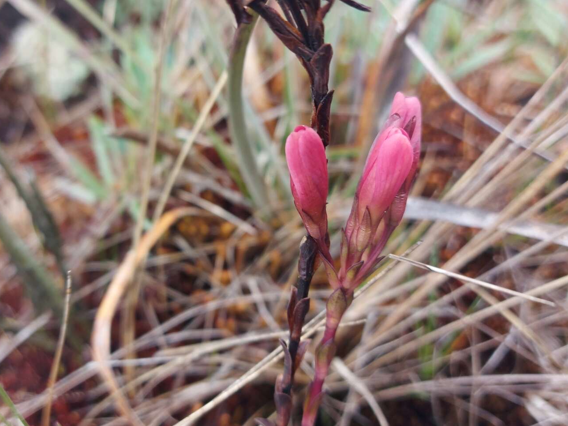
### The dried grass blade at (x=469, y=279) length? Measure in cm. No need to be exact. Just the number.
4

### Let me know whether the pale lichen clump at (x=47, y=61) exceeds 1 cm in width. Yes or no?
Yes

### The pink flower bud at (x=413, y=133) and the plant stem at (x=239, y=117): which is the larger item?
plant stem

